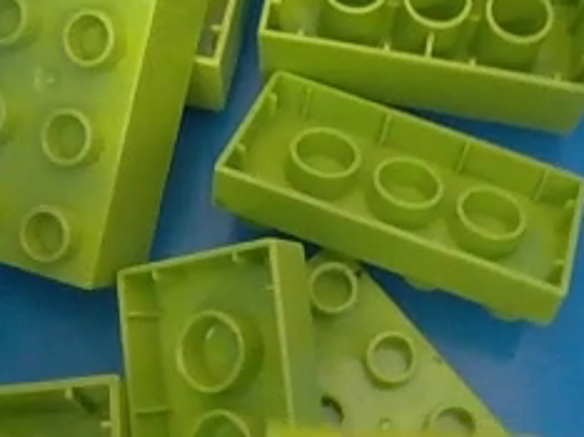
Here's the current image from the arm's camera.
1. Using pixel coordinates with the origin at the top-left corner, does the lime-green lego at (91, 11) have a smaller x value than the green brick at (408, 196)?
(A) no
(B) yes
B
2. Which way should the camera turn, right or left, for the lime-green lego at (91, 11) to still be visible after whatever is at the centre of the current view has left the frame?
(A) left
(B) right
A
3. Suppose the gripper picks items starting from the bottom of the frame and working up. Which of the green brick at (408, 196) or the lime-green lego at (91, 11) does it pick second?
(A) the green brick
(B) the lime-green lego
B
